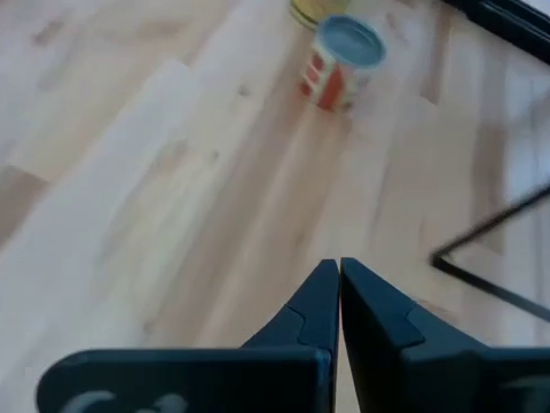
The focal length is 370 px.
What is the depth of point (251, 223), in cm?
27.6
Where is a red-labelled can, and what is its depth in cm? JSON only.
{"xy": [347, 51], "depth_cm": 31.3}
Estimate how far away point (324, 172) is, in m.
0.318
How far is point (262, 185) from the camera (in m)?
0.293
